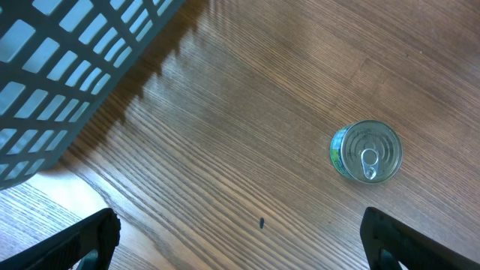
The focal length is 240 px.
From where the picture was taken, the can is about 28.2 centimetres away.
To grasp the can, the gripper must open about 8.0 centimetres.
